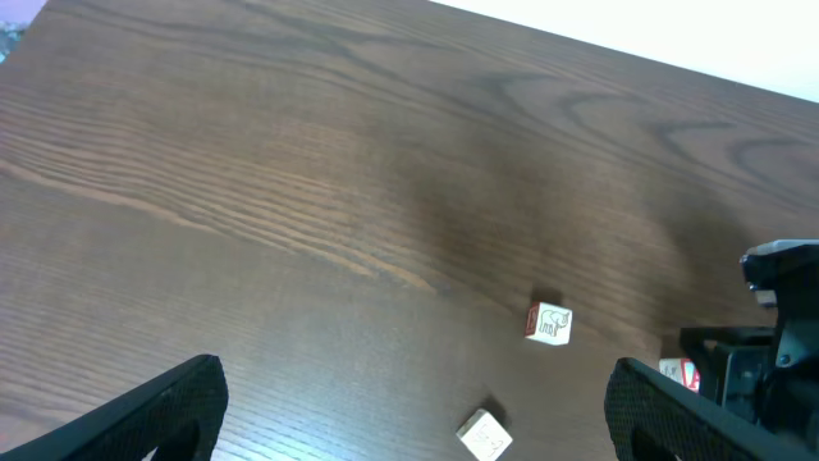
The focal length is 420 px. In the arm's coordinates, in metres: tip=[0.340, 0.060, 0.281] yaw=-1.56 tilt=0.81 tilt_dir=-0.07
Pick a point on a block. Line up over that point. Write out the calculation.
Block: at (550, 318)
Going straight down, the gripper lands at: (381, 380)
Offset right in the picture ~ 0.147 m
Offset up in the picture ~ 0.052 m
Picture right, in the arm's axes = (cos(yaw), sin(yaw)) = (cos(-1.56), sin(-1.56)) = (0.011, -1.000)
Picture up, in the arm's axes = (-sin(yaw), cos(yaw)) = (1.000, 0.011)
Move = offset right * picture right + offset up * picture up = 0.147 * (0.011, -1.000) + 0.052 * (1.000, 0.011) = (0.054, -0.146) m
New position = tip + move = (0.340, 0.060) + (0.054, -0.146) = (0.394, -0.086) m
Length of the move = sqrt(0.054**2 + (-0.146)**2) = 0.156 m
Lined up before moving (within 0.02 m)? 0.156 >= 0.02, so no
